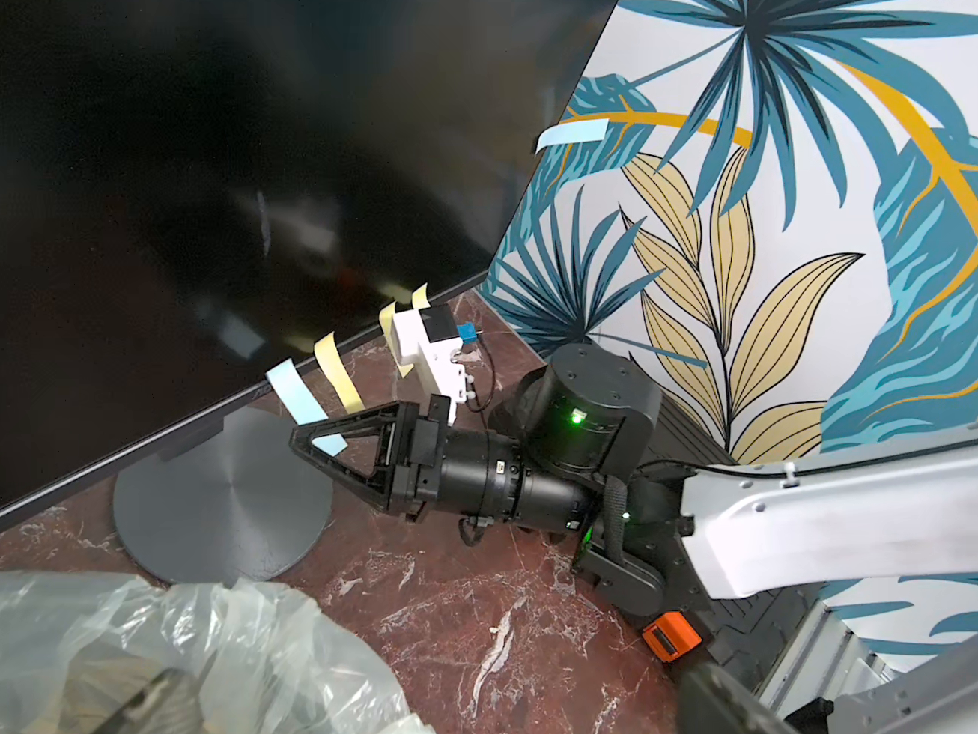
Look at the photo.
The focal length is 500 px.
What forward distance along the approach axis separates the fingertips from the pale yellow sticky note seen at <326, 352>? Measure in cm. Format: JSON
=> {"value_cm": 31.8}
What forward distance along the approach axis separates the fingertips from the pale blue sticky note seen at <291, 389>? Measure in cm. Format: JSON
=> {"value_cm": 26.0}
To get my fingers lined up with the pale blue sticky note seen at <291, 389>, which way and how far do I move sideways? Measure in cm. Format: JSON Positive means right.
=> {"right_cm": -10.4}
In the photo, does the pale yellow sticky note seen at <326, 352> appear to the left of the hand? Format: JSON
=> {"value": true}
